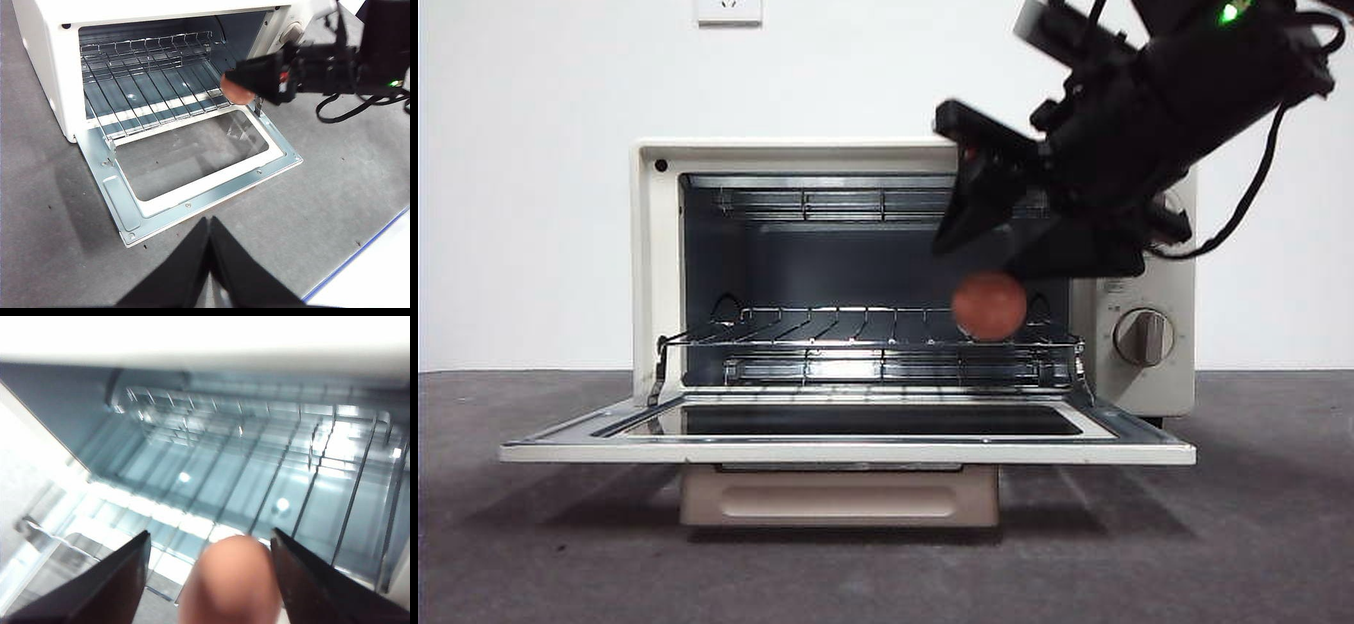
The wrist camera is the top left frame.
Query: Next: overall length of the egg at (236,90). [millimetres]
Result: The estimated length of the egg at (236,90) is 48 millimetres.
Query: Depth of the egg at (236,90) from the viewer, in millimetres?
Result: The egg at (236,90) is at a depth of 387 millimetres.
